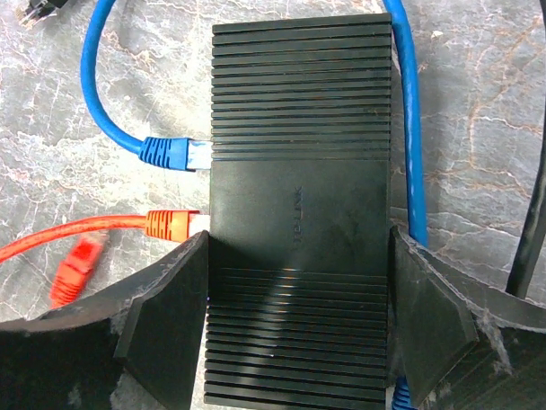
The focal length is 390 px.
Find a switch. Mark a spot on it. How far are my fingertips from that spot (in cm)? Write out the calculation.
Where the fingertips would meet: pixel (301, 239), depth ≈ 15.0 cm
Switch: pixel (299, 113), depth ≈ 13.6 cm
Forward = object depth - fingertip depth = 13.6 - 15.0 = -1.4 cm
Right of the fingertips ≈ 0.0 cm
Down from the fingertips ≈ -4.5 cm
Straight-line distance = √(forward² + right² + down²) = √((-1.4)² + 0.0² + (-4.5)²) = 4.7 cm
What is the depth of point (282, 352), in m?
0.135
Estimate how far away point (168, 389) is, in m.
0.091
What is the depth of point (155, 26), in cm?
19.3
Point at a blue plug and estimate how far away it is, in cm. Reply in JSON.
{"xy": [169, 152], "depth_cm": 15.6}
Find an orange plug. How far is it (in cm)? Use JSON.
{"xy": [171, 224], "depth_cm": 15.7}
